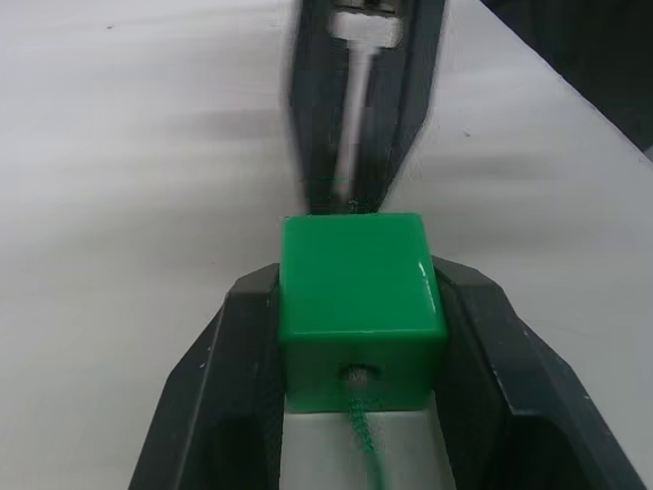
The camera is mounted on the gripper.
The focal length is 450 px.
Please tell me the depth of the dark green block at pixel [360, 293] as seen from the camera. Close to 3.0in.
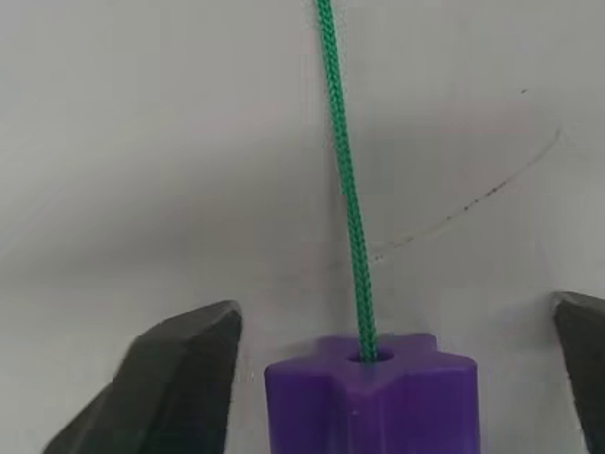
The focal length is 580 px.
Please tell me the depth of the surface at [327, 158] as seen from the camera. Close to 4.1in.
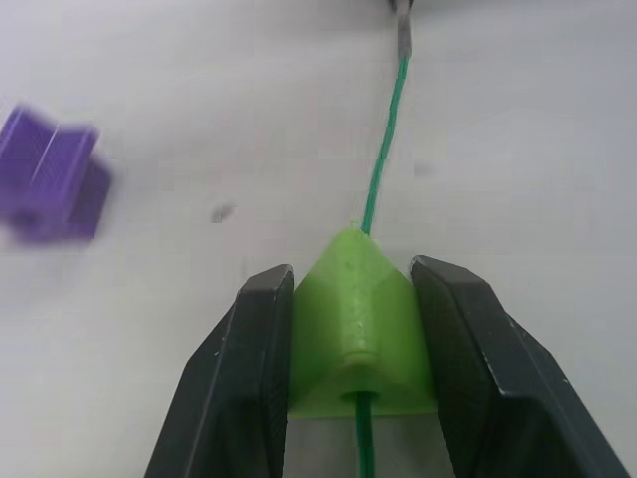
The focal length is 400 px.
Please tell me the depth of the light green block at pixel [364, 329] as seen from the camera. Close to 2.8in.
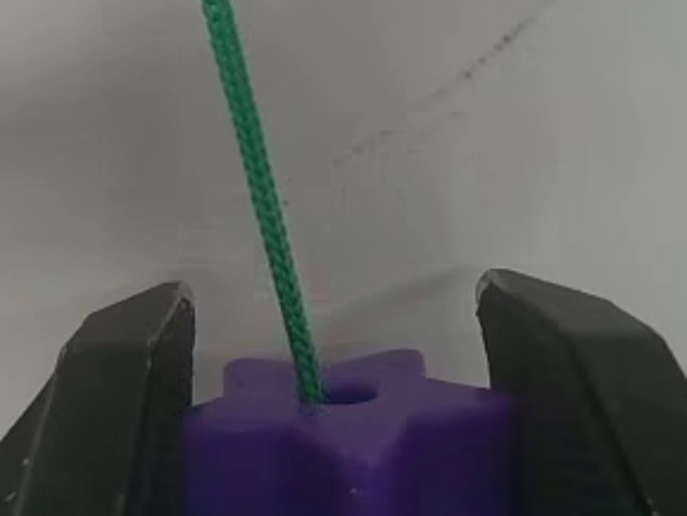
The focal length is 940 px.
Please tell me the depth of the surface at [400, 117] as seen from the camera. Close to 4.1in.
